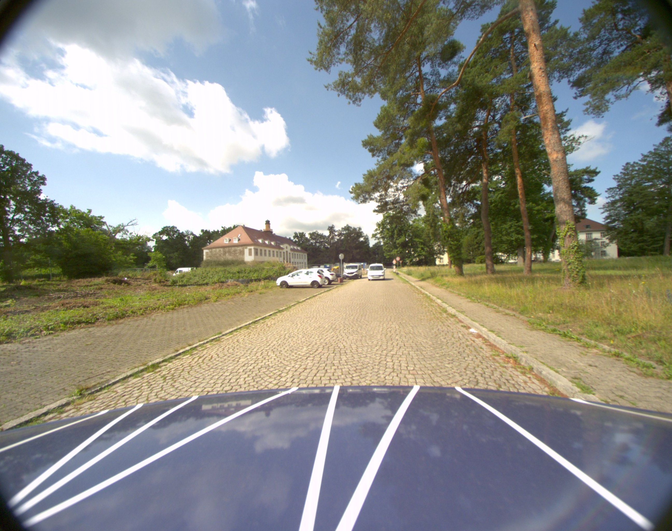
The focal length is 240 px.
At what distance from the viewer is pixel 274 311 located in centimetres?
968

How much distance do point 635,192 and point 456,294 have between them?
276ft

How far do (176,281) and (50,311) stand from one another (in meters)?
22.3

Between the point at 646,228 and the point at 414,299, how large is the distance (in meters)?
83.6

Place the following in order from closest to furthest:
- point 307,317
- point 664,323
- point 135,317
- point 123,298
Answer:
point 664,323, point 307,317, point 135,317, point 123,298

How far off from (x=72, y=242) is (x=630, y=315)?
218ft

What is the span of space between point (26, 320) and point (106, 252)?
4903 centimetres

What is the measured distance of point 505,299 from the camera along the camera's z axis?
8.02m

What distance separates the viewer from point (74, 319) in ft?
25.2

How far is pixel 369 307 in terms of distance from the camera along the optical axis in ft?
29.7

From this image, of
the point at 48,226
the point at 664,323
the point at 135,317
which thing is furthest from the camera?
the point at 48,226

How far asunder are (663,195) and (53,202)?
126477 mm

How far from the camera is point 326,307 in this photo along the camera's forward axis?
984 centimetres

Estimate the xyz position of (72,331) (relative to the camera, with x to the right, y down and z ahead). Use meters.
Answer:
(-7.71, 1.85, 6.89)

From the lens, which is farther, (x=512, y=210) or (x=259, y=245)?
(x=259, y=245)

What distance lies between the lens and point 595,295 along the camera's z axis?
7.47 m

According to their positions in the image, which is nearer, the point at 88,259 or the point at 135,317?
the point at 135,317

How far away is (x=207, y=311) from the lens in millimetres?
9606

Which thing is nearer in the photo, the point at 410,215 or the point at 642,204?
the point at 410,215

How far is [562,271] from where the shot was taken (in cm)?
812

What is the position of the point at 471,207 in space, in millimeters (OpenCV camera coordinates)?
(14860, -6670, 26145)

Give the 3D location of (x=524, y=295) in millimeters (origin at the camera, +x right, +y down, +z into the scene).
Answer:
(5997, 878, 7575)

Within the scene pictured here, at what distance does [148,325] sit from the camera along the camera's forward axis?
7634 mm
